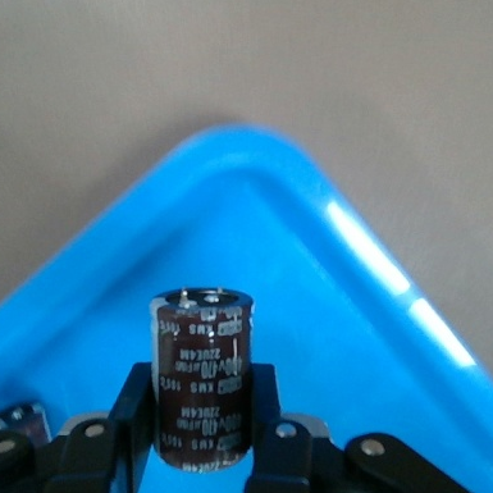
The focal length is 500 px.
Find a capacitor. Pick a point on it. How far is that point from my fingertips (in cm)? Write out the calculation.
Where the fingertips would meet: at (202, 410), depth ≈ 16.4 cm
Capacitor: at (201, 325), depth ≈ 13.3 cm
Forward = object depth − fingertip depth = 13.3 − 16.4 = -3.1 cm
Right of the fingertips ≈ 0.2 cm
Down from the fingertips ≈ -3.5 cm
Total distance = √(forward² + right² + down²) = √((-3.1)² + 0.2² + (-3.5)²) = 4.7 cm
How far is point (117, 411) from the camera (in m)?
0.13
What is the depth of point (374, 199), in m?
0.22
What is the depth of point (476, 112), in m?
0.22
